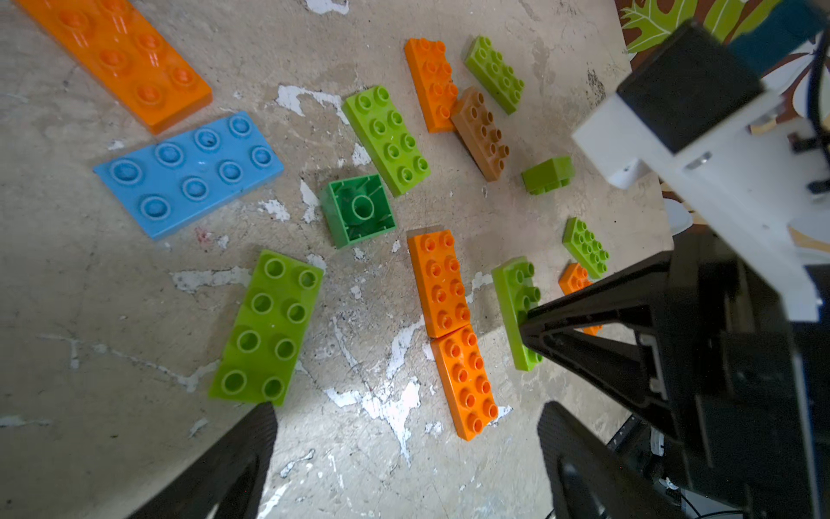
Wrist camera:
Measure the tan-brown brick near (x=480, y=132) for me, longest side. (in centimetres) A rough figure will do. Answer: 7 cm.
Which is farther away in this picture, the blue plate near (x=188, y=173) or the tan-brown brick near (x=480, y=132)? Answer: The tan-brown brick.
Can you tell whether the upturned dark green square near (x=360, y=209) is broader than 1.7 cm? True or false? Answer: True.
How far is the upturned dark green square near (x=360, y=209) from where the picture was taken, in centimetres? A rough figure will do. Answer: 16 cm.
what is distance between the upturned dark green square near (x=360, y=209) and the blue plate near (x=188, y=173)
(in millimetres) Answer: 79 mm.
